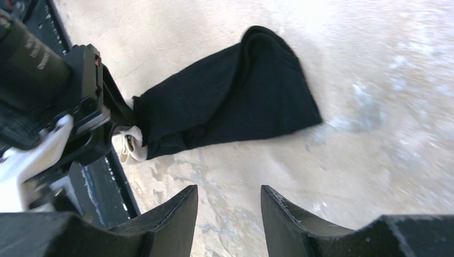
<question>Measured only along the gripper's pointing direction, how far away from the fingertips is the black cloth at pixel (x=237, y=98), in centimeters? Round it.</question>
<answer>Around 9 cm forward.</answer>
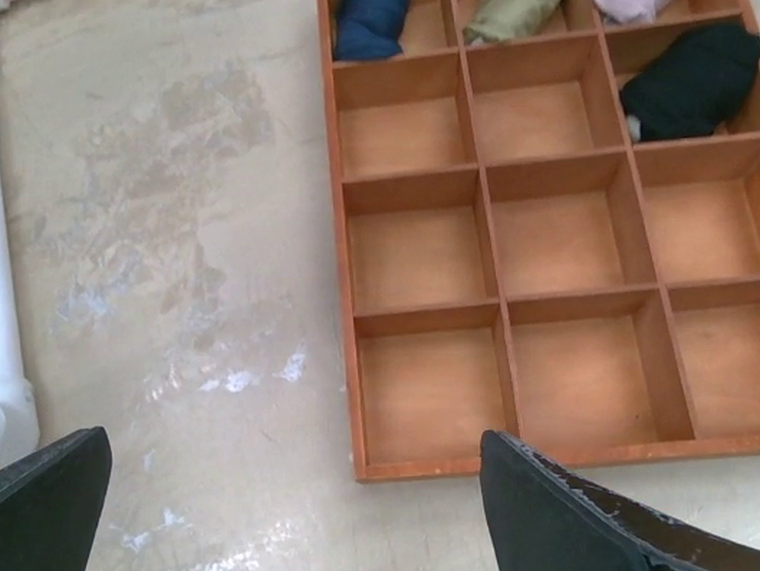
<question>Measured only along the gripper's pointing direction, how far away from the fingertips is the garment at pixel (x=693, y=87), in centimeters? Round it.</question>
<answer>Around 26 cm forward.</answer>
